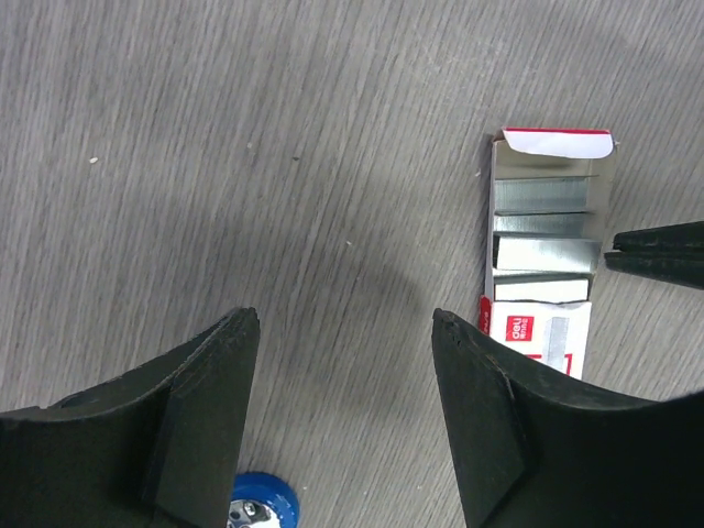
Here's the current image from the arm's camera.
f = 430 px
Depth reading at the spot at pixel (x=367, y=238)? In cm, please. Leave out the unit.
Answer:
16.0
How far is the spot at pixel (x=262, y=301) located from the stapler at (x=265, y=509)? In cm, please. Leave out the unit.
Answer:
8.5
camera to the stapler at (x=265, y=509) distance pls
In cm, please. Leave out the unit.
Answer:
17.2
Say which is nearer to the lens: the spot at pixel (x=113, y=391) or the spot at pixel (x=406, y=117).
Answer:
spot at pixel (x=113, y=391)
